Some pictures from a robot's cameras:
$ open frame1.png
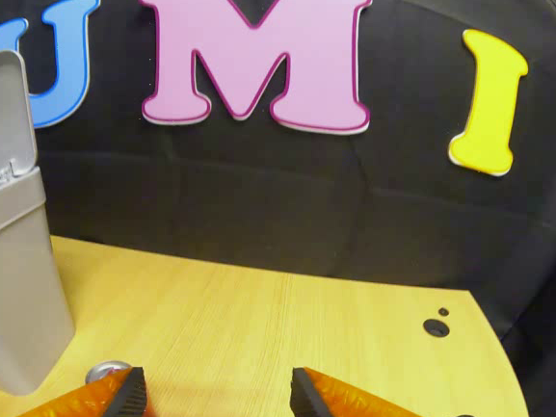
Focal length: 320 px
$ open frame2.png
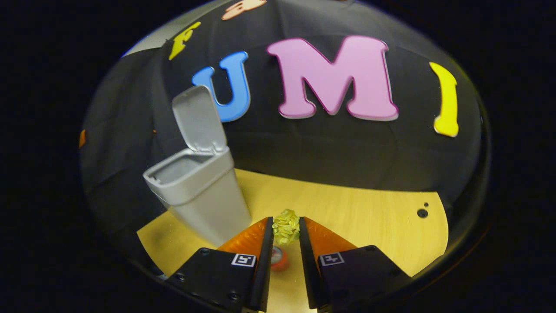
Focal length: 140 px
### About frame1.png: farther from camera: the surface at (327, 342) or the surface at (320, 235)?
the surface at (320, 235)

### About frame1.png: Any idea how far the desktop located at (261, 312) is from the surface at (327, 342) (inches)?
5.2 in

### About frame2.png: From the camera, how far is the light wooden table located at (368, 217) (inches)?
14.4 in

